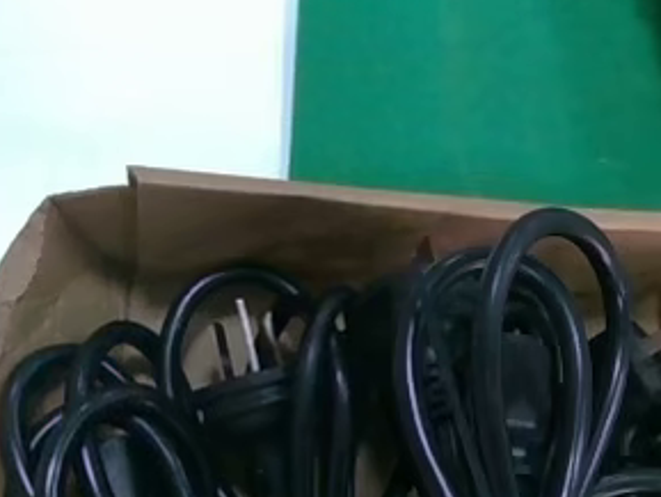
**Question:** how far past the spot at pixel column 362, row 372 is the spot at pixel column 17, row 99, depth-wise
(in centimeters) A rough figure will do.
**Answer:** 7 cm

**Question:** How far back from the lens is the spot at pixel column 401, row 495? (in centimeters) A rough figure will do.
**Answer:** 25 cm

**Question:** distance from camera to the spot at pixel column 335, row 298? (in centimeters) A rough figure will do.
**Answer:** 24 cm

